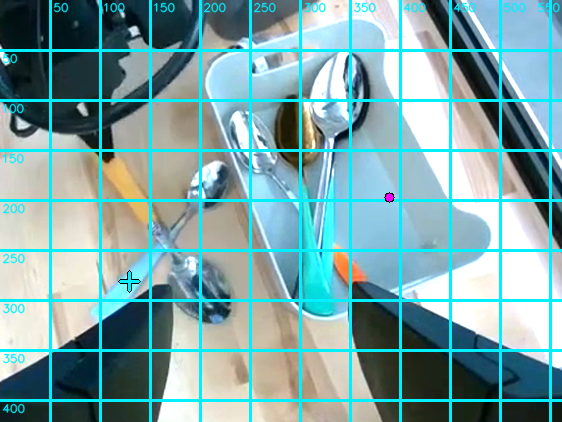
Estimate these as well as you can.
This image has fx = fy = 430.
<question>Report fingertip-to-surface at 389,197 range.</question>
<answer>275 millimetres</answer>
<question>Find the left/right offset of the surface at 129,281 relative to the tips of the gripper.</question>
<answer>91 millimetres to the left</answer>
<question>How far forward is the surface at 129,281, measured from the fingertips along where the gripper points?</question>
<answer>209 millimetres</answer>
